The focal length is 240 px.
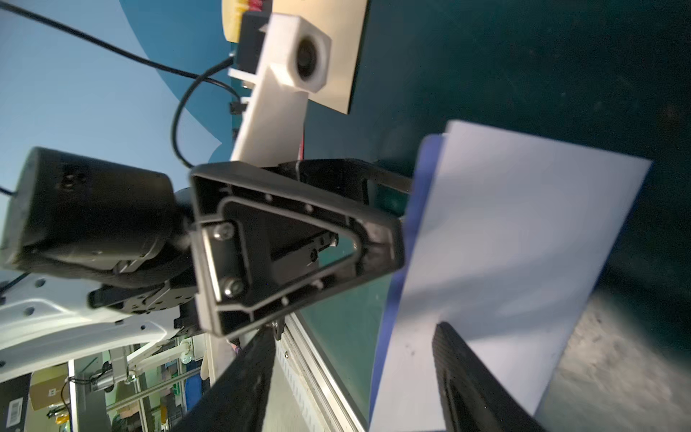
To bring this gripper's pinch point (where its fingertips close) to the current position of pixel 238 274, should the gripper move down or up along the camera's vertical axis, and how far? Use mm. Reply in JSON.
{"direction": "up", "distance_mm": 26}

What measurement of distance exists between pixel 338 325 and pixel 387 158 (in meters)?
0.177

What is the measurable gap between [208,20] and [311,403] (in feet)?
2.226

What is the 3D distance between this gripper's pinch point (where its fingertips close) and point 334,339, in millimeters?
199

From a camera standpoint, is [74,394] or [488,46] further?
[74,394]

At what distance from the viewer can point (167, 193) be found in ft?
0.535

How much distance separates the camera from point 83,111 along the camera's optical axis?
0.455 metres

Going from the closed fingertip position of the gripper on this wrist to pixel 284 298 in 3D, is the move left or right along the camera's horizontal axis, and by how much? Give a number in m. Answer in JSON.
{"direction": "left", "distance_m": 0.022}

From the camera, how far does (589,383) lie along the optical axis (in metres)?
0.104

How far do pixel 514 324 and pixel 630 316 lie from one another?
0.041 m

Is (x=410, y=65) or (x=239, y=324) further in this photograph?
(x=410, y=65)

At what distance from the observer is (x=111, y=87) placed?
46.3cm

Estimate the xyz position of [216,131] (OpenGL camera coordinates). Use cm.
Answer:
(-30.8, 15.8, -57.6)

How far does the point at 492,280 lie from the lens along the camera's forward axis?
0.311 feet

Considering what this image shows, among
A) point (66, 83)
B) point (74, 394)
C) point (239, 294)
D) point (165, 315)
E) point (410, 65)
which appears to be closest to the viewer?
point (239, 294)

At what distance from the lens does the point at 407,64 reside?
163mm

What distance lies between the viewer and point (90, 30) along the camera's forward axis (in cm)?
42.8

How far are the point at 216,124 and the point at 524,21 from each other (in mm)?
610

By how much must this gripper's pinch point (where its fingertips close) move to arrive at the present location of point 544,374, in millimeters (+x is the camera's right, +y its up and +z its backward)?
(91, -23, -16)

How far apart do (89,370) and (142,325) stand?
2.135ft

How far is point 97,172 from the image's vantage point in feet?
0.432

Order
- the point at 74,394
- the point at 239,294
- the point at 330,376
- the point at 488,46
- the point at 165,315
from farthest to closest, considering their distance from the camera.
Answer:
the point at 74,394 > the point at 165,315 > the point at 330,376 > the point at 488,46 > the point at 239,294

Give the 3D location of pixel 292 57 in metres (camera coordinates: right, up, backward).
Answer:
(-0.026, 0.067, -0.120)

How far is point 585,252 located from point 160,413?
15.0 cm

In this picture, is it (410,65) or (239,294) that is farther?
(410,65)

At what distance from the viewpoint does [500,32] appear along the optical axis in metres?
0.119

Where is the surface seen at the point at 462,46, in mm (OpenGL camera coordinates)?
(65, 81, -134)
